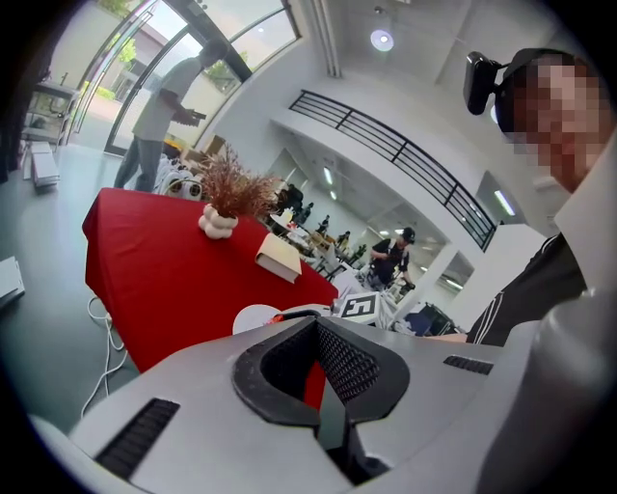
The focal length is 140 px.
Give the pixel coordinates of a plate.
<253, 317>
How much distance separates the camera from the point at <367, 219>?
Roughly 526 cm from the viewpoint.
